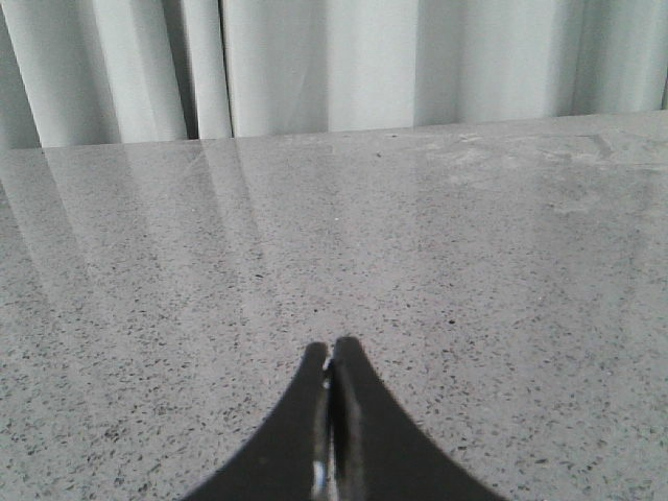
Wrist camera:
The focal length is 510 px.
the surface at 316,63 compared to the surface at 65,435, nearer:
surface at 65,435
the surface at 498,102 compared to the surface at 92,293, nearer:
surface at 92,293
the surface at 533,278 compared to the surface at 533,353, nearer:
surface at 533,353
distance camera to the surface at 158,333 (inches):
11.1
